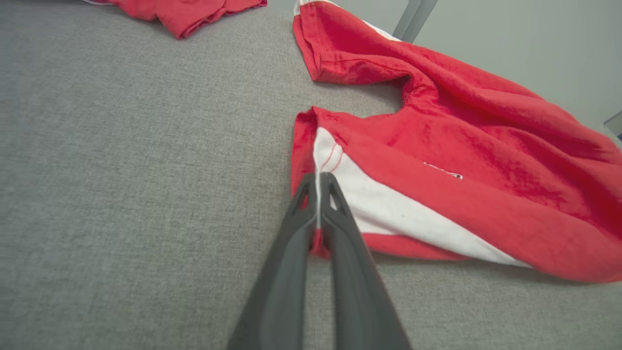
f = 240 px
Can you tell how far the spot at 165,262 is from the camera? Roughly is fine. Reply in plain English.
Relative to the camera, the spot at 165,262 sits at a depth of 11 cm.
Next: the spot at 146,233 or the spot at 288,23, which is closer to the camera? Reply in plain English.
Comparing the spot at 146,233 and the spot at 288,23, the smaller distance from the camera belongs to the spot at 146,233.
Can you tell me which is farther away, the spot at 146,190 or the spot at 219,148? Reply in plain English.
Comparing how far the spot at 146,190 and the spot at 219,148 are from the camera, the farther is the spot at 219,148.
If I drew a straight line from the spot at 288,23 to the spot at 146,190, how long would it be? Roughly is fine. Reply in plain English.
The spot at 288,23 and the spot at 146,190 are 25 cm apart.
